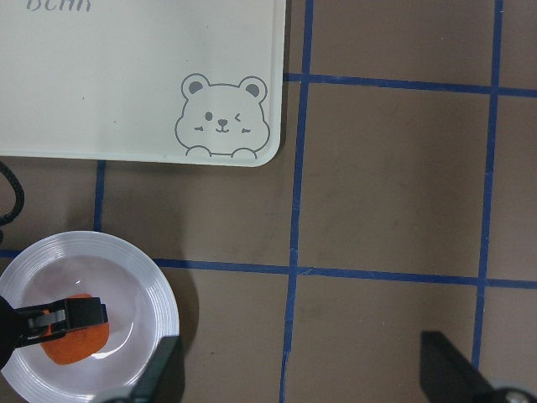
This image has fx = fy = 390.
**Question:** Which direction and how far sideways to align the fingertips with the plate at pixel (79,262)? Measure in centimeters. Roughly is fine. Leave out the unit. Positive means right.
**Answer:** -24

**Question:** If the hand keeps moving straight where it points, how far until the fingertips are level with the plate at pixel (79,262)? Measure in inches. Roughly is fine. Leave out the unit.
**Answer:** 12

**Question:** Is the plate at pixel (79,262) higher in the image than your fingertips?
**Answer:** yes

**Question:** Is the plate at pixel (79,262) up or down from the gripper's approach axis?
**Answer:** down

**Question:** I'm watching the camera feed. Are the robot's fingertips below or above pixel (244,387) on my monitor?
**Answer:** above

